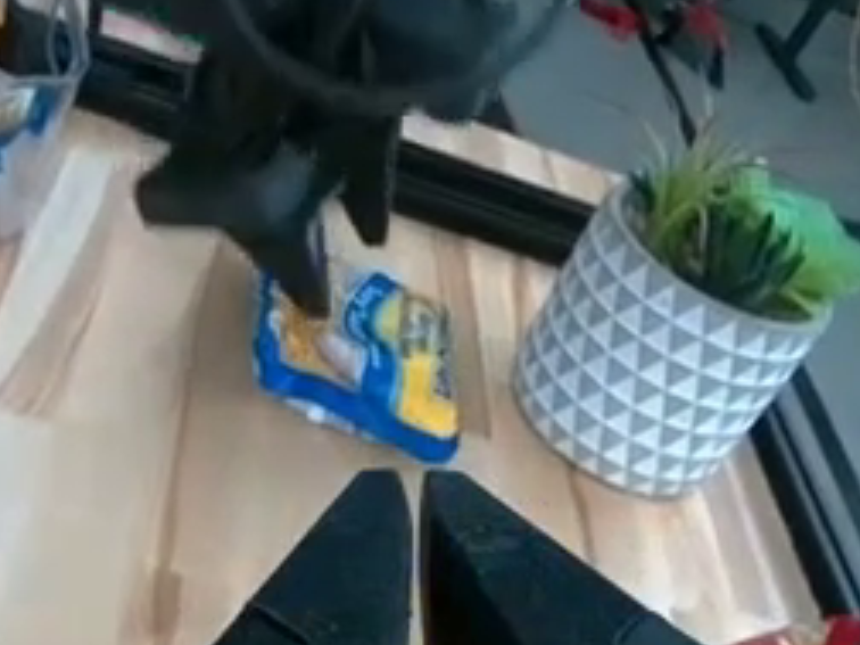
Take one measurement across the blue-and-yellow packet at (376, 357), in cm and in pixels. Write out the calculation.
Real size: about 10.7 cm
Edge pixels: (259, 314), (451, 386)
Size in pixels = sqrt((451 - 259)^2 + (386 - 314)^2) = 205 px
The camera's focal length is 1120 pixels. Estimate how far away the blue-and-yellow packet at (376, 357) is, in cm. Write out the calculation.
Distance from the camera = focal length * real size / size in pixels = 1120 * 10.7 / 205 = 58.5 cm
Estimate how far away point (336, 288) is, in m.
0.592
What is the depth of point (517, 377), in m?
0.637
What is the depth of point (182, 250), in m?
0.626
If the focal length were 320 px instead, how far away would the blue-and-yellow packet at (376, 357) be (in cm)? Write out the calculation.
Distance from the camera = focal length * real size / size in pixels = 320 * 10.7 / 205 = 16.7 cm
